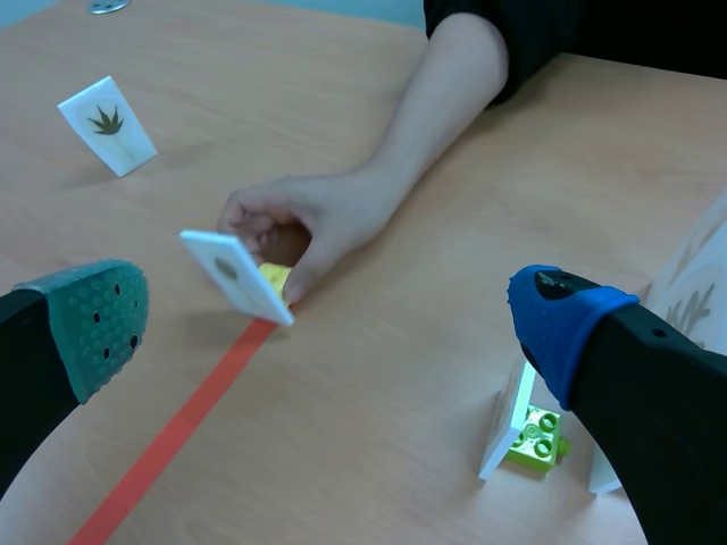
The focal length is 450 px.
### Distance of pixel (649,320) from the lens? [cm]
8.1 cm from the camera.

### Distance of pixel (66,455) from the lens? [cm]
30.8 cm from the camera.

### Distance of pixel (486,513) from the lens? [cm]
26.6 cm from the camera.

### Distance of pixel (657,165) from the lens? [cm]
42.0 cm from the camera.

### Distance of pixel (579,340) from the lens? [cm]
9.0 cm from the camera.

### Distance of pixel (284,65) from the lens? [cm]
58.8 cm from the camera.

